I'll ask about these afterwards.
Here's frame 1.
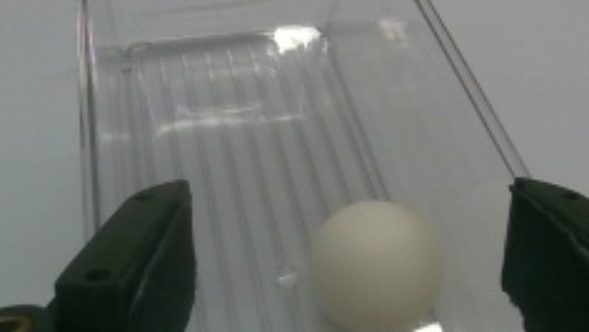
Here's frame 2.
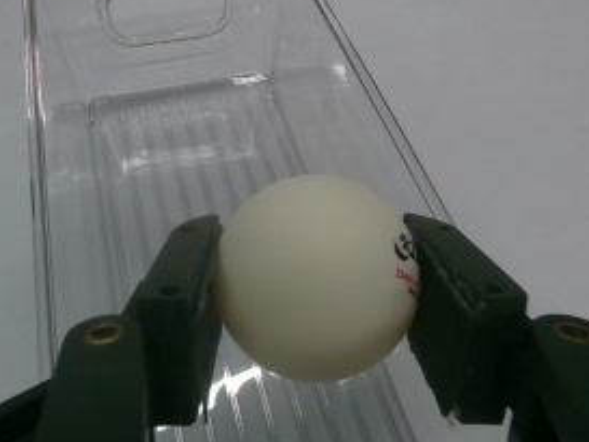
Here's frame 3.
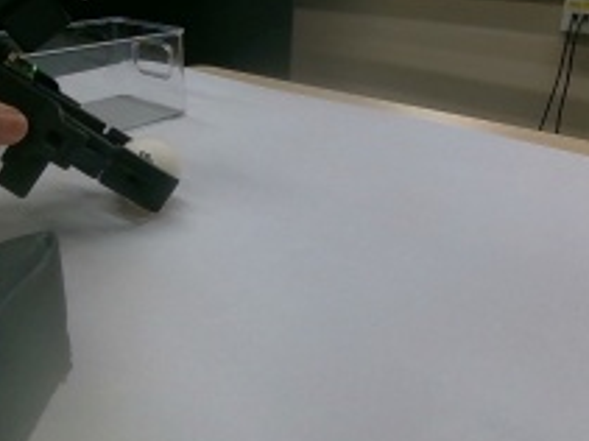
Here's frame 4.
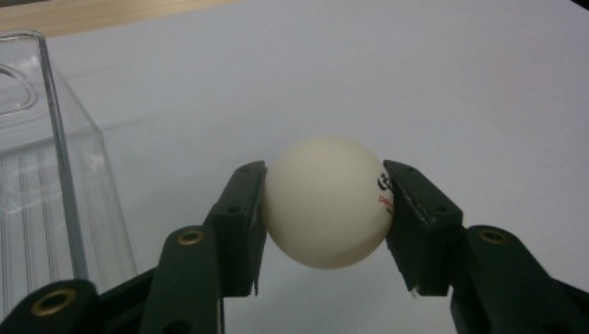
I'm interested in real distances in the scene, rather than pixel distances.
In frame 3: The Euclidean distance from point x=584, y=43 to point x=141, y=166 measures 137.7 cm.
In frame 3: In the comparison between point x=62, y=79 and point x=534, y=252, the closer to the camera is point x=534, y=252.
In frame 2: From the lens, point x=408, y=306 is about 7.6 cm away.
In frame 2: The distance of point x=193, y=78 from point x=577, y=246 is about 19.8 cm.
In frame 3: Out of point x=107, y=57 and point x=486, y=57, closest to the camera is point x=107, y=57.
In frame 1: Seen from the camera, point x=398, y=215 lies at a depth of 15.7 cm.
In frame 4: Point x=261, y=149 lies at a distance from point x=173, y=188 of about 6.6 cm.
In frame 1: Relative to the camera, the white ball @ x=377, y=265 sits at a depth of 15.6 cm.
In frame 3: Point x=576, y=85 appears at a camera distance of 145.0 cm.
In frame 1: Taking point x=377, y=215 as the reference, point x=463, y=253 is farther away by 4.1 cm.
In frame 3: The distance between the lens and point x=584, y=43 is 140.9 cm.
